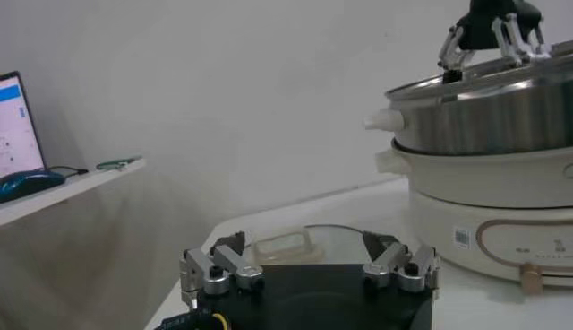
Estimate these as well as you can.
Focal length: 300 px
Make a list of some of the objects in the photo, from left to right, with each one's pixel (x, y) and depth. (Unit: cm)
- blue computer mouse: [17, 185], 45.8 cm
- laptop: [20, 146], 67.6 cm
- white electric cooker: [483, 146], 28.0 cm
- stainless steel steamer pot: [499, 107], 26.2 cm

